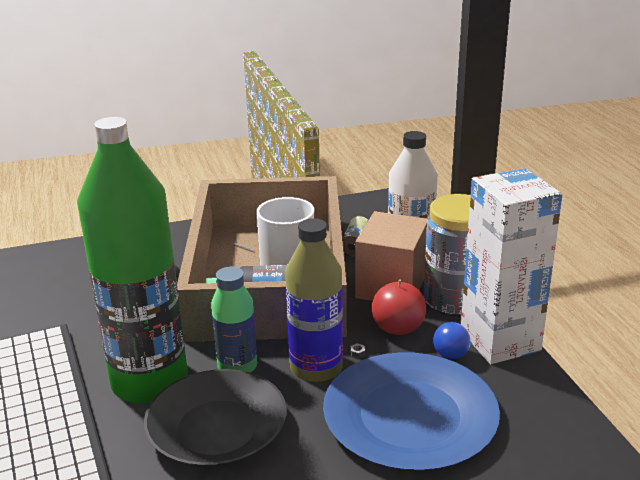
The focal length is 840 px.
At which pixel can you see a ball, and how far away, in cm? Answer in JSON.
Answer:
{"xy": [452, 340], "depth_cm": 95.5}

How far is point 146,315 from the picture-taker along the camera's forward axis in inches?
34.31

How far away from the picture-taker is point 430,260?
103.8 cm

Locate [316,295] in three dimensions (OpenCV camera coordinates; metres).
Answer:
(-0.004, 0.059, 0.893)

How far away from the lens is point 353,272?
45.39 inches

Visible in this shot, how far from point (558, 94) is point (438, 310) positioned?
320.8 centimetres

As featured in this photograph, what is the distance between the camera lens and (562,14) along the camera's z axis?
381.5 centimetres

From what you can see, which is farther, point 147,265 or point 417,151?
point 417,151

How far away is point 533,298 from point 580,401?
4.80 inches

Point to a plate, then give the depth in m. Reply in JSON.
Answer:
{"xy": [215, 416], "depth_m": 0.897}

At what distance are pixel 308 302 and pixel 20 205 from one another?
2.587 m

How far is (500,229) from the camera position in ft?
2.916

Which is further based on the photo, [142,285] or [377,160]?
[377,160]

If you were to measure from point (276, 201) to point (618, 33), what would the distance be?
3264mm

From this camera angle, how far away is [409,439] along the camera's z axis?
860 millimetres

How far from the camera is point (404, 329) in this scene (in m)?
0.999

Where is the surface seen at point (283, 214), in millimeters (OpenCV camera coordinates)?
(-50, -35, 1157)

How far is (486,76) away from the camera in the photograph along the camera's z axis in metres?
2.168

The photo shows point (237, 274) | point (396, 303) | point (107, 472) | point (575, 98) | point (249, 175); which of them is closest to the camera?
point (107, 472)
